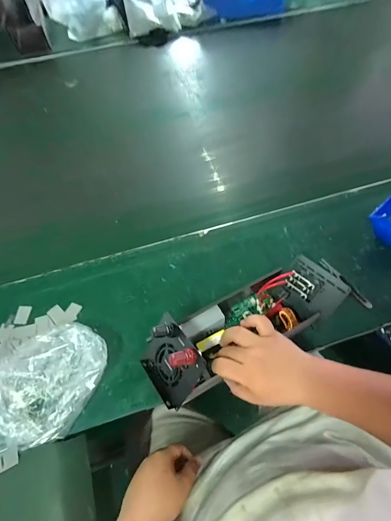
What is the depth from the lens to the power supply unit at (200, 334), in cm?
44.3
